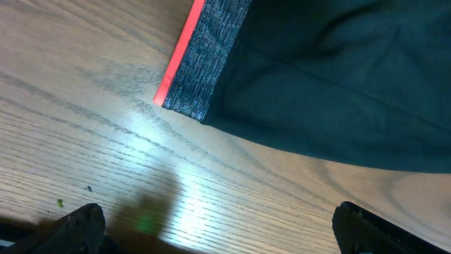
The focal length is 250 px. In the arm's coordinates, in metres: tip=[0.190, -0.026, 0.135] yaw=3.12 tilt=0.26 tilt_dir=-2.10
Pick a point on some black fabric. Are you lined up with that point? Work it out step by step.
Black fabric: pixel (337, 86)
Where the gripper would land: (199, 129)
Offset right in the image ≈ 0.134 m
Offset up in the image ≈ 0.042 m
Image right, in the arm's axes = (cos(yaw), sin(yaw)) = (cos(3.12), sin(3.12)) = (-1.000, 0.022)
Image up, in the arm's axes = (-sin(yaw), cos(yaw)) = (-0.022, -1.000)
Move = offset right × image right + offset up × image up = 0.134 × (-1.000, 0.022) + 0.042 × (-0.022, -1.000) = (-0.135, -0.039) m
Target = tip + move = (0.190, -0.026) + (-0.135, -0.039) = (0.055, -0.065) m
Distance to move = √((-0.135)² + (-0.039)²) = 0.141 m
Lined up (within 0.02 m)? 0.141 ≥ 0.02, so no
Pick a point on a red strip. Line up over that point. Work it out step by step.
Red strip: pixel (198, 5)
Where the gripper would land: (199, 129)
Offset right in the image ≈ -0.001 m
Offset up in the image ≈ 0.105 m
Image right, in the arm's axes = (cos(yaw), sin(yaw)) = (cos(3.12), sin(3.12)) = (-1.000, 0.022)
Image up, in the arm's axes = (-sin(yaw), cos(yaw)) = (-0.022, -1.000)
Move = offset right × image right + offset up × image up = -0.001 × (-1.000, 0.022) + 0.105 × (-0.022, -1.000) = (-0.001, -0.105) m
Target = tip + move = (0.190, -0.026) + (-0.001, -0.105) = (0.189, -0.131) m
Distance to move = √((-0.001)² + (-0.105)²) = 0.105 m
Lined up before the move (within 0.02 m)? 0.105 ≥ 0.02, so no
